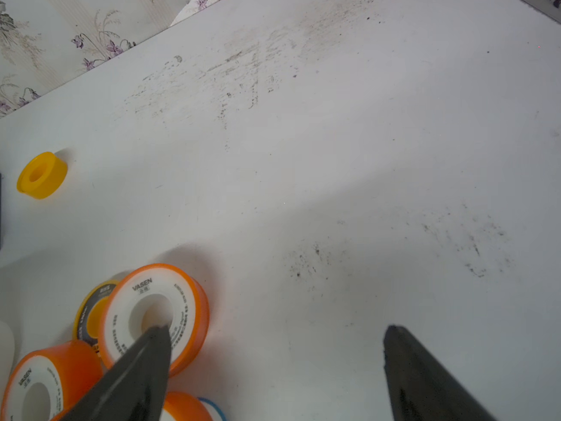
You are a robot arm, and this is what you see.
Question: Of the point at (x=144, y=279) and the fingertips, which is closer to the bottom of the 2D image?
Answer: the fingertips

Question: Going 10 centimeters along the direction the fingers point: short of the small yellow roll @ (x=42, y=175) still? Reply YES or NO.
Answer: YES

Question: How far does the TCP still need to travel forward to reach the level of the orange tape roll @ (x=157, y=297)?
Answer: 3.6 inches

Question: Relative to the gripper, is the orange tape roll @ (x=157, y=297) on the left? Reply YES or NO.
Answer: YES

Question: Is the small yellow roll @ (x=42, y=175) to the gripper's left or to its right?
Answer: left

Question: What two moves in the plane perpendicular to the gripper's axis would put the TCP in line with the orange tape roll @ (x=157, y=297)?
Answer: left: 3.3 inches, then down: 3.3 inches

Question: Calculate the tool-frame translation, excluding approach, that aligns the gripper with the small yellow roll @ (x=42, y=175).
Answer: left: 11.1 inches, then down: 2.7 inches

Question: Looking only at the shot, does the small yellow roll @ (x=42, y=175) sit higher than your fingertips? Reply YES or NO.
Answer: YES

